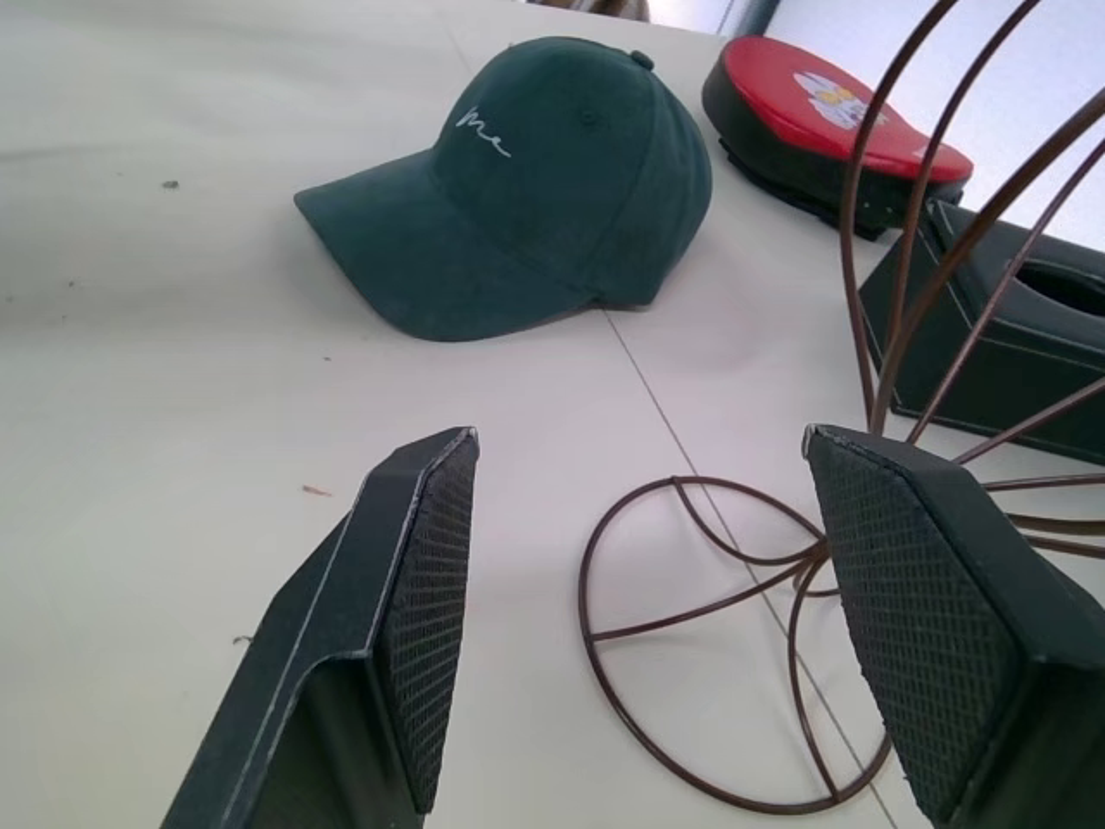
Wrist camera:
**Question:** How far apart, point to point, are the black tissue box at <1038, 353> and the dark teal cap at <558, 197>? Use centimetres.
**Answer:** 28.2 cm

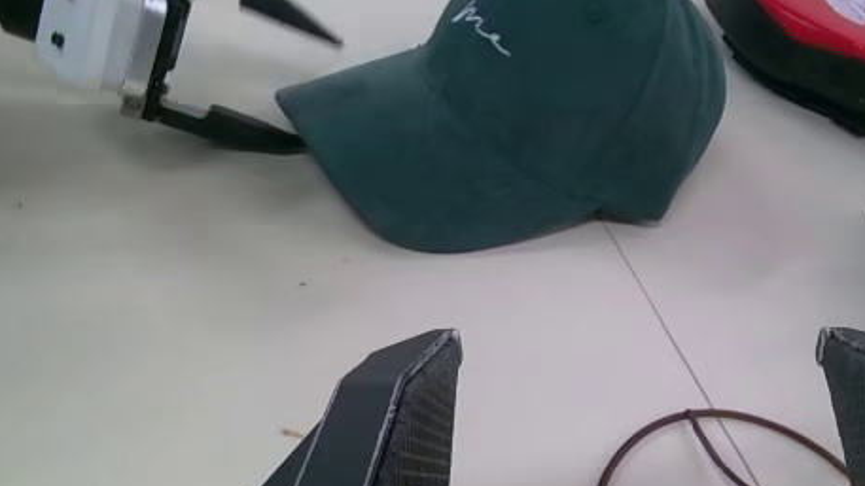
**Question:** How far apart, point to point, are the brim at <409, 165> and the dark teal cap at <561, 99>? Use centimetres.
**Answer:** 8.4 cm

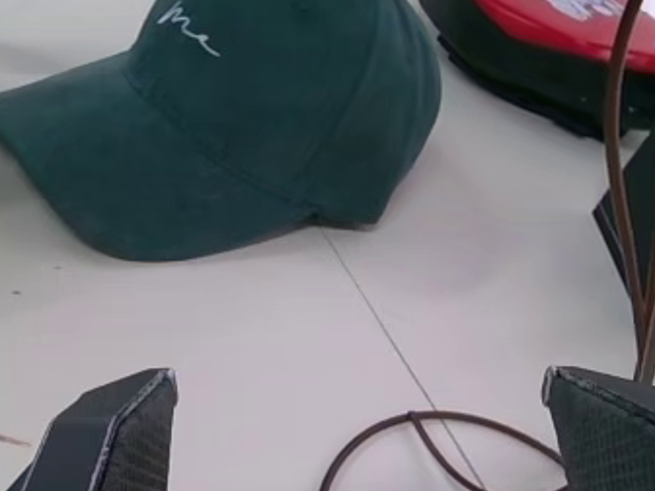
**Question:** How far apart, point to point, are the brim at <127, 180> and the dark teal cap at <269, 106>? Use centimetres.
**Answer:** 8.0 cm

